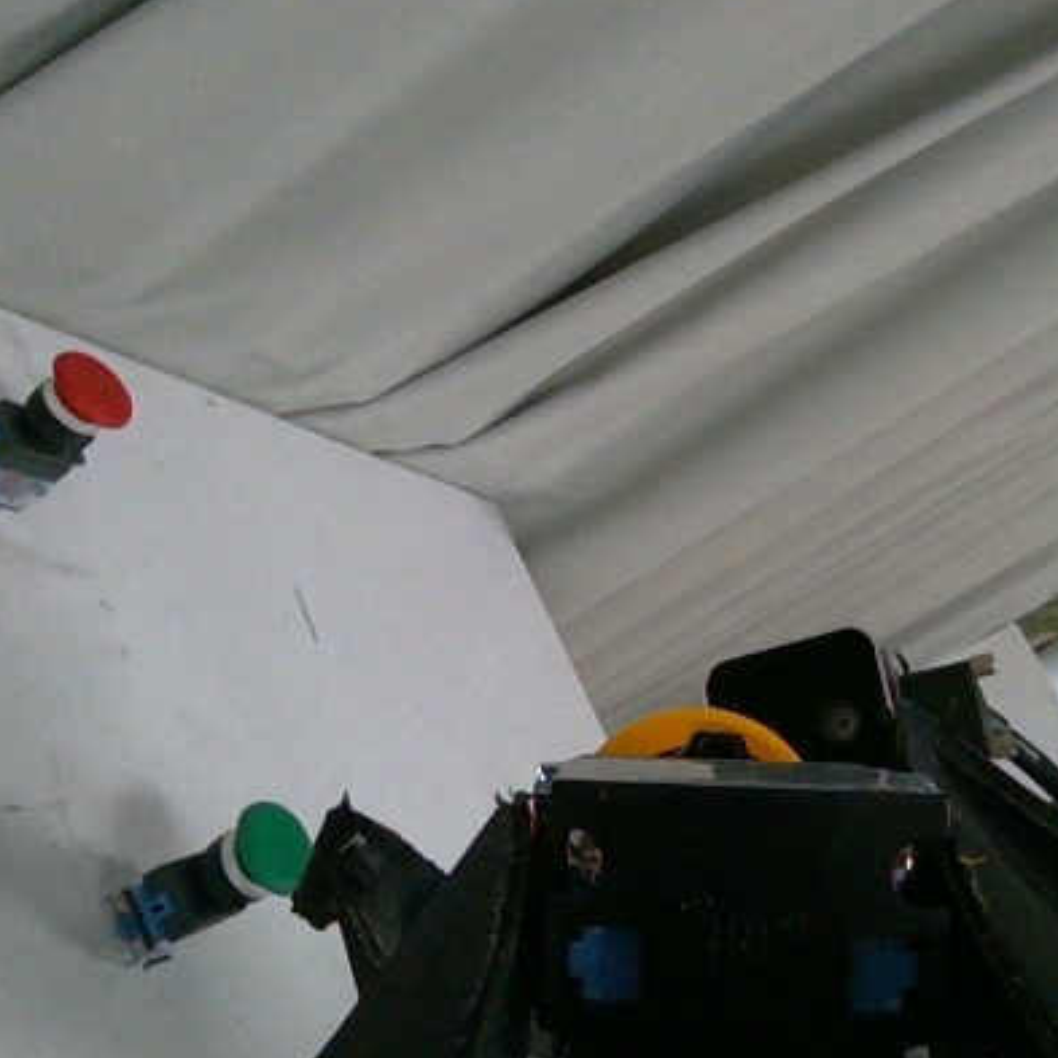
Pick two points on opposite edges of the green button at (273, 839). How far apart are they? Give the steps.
Real span ≈ 3.0 cm
Edge pixels: (253, 879), (287, 812)
Apparent span = √((287 - 253)² + (879 - 812)²) = 75 px
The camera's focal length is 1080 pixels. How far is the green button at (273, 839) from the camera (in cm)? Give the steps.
Depth = focal length · real span / apparent span = 1080 · 3.0 / 75 = 43.2 cm
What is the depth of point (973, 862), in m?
0.089
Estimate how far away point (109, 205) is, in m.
0.492
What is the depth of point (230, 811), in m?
0.505
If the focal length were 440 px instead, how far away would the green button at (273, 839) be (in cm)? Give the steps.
Depth = focal length · real span / apparent span = 440 · 3.0 / 75 = 17.6 cm
